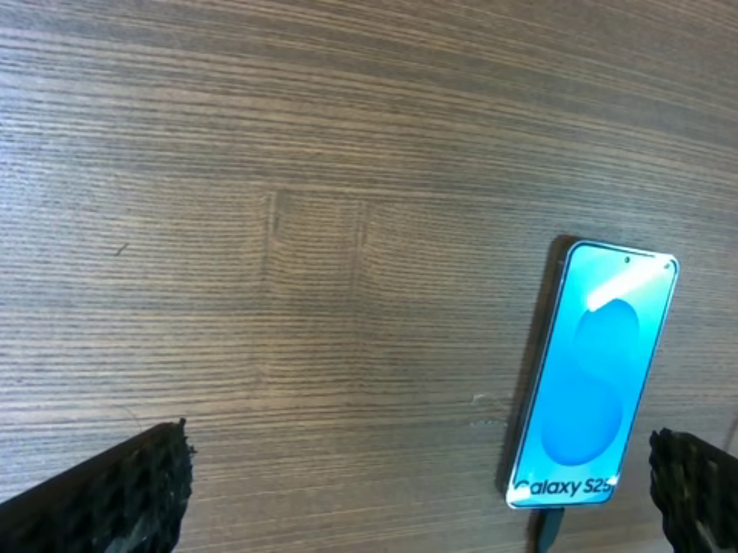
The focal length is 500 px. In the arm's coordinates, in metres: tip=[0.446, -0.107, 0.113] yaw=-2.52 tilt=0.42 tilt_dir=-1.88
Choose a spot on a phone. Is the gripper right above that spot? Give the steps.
Phone: pixel (617, 281)
Going straight down, the gripper lands at: (328, 298)
Error right in the picture ≈ 0.143 m
Error up in the picture ≈ 0.000 m
Picture right, in the arm's axes = (cos(yaw), sin(yaw)) = (cos(-2.52), sin(-2.52)) = (-0.813, -0.582)
Picture up, in the arm's axes = (-sin(yaw), cos(yaw)) = (0.582, -0.813)
Move = error right · picture right + error up · picture up = 0.143 · (-0.813, -0.582) + 0.000 · (0.582, -0.813) = (-0.116, -0.083) m
New position = tip + move = (0.446, -0.107) + (-0.116, -0.083) = (0.330, -0.190) m
Length of the move = √((-0.116)² + (-0.083)²) = 0.143 m
Lined up (within 0.02 m)? 0.143 ≥ 0.02, so no
